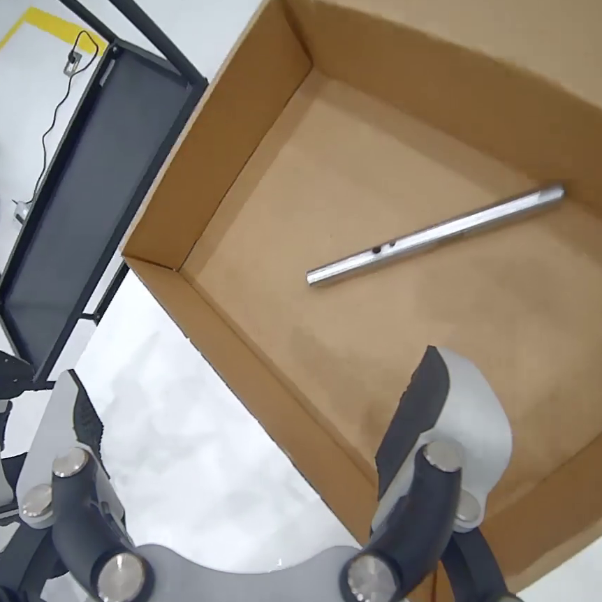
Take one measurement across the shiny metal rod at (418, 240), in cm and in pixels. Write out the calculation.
Actual size ≈ 15.8 cm
Opposite edges: (306, 279), (564, 191)
Size in pixels = √((564 - 306)² + (279 - 191)²) = 273 px
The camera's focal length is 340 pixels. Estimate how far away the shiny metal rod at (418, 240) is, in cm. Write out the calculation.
Distance from the camera = focal length × actual size / size in pixels = 340 × 15.8 / 273 = 19.7 cm
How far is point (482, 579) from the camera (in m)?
0.069
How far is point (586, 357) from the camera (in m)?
0.173
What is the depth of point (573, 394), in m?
0.175
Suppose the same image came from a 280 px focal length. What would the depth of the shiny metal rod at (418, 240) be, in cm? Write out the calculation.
Distance from the camera = focal length × actual size / size in pixels = 280 × 15.8 / 273 = 16.2 cm
